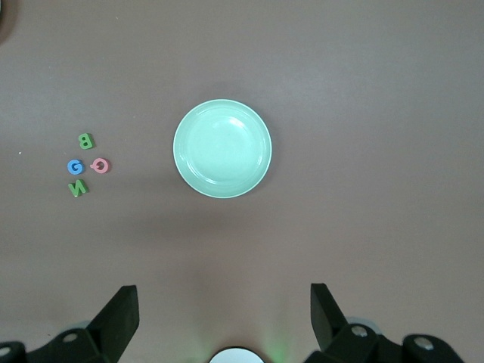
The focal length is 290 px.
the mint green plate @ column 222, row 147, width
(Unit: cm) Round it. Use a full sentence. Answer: Side to side, the width of the mint green plate @ column 222, row 147 is about 20 cm.
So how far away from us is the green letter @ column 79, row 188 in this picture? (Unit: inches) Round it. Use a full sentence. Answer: From the lens, the green letter @ column 79, row 188 is about 25 in away.
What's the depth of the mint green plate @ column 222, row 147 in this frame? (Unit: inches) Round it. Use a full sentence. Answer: The camera sees the mint green plate @ column 222, row 147 at a depth of 24 in.
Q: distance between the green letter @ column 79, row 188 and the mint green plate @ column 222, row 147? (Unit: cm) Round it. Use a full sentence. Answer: The straight-line distance between the green letter @ column 79, row 188 and the mint green plate @ column 222, row 147 is 33 cm.
